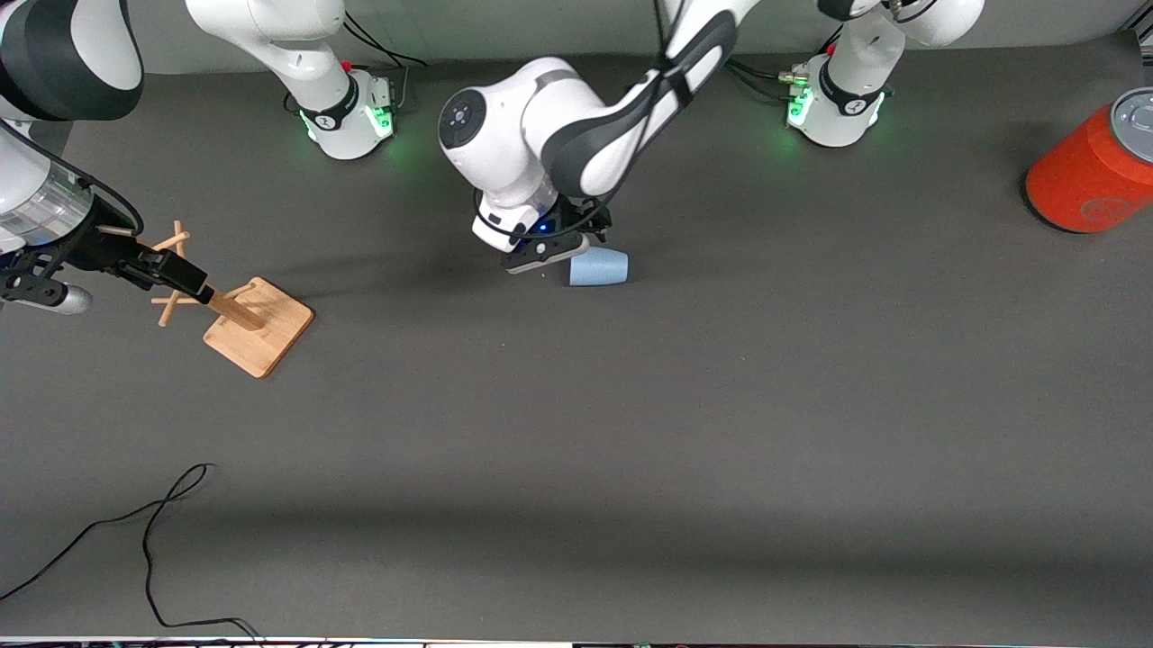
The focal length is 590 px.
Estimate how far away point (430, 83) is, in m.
1.33
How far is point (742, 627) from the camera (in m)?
0.92
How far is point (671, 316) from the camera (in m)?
1.11
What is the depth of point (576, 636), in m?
0.93
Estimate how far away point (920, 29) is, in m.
0.91
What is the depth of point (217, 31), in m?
0.96
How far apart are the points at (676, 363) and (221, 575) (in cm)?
85.8
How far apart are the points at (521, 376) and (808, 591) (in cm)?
59.5
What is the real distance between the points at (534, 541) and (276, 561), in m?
0.43
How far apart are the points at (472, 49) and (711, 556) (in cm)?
116.9
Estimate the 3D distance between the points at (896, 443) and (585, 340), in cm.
57.1
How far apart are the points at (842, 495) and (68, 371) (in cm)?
144.6
